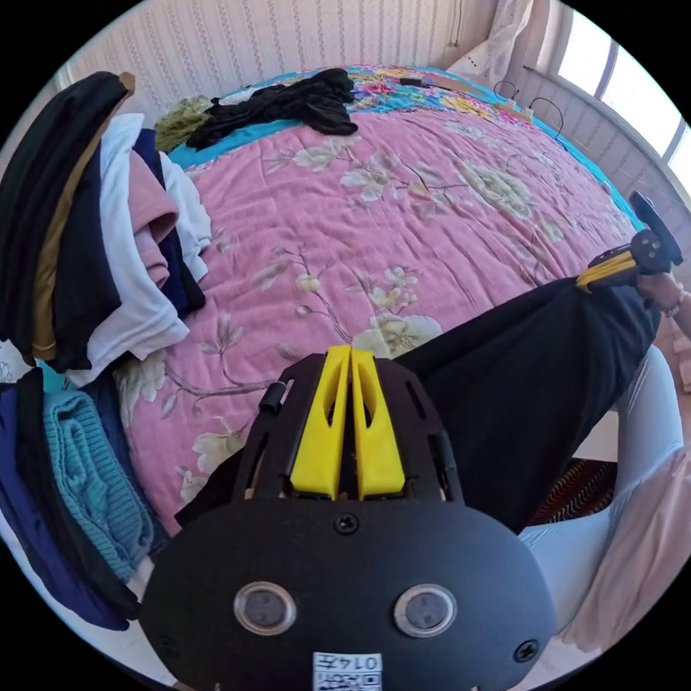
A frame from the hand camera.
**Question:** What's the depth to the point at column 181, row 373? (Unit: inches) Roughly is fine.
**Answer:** 11 in

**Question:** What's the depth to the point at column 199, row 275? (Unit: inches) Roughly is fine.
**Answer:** 12 in

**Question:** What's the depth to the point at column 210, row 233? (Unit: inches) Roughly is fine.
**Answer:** 13 in

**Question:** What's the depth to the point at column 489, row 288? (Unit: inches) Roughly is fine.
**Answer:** 11 in

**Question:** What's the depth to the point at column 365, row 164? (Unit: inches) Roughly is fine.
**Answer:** 15 in

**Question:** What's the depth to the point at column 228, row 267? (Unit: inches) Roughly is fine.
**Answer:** 12 in

